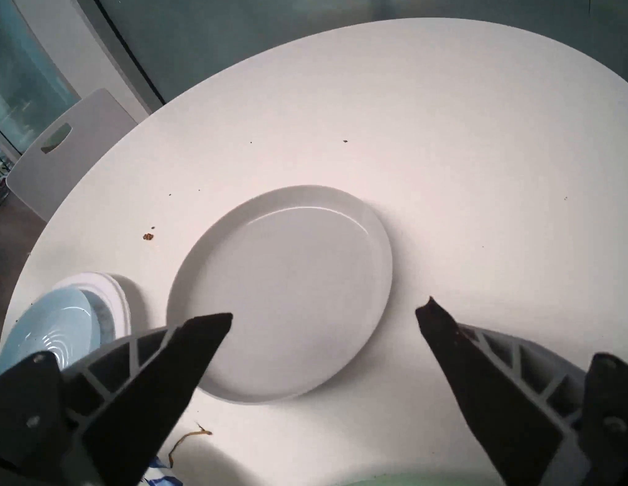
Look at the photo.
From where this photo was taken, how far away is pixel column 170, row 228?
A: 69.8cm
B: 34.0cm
B
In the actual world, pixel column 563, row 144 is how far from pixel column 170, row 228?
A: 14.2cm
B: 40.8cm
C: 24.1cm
B
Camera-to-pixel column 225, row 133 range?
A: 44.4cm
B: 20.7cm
A
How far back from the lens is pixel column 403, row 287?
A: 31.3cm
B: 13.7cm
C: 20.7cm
C
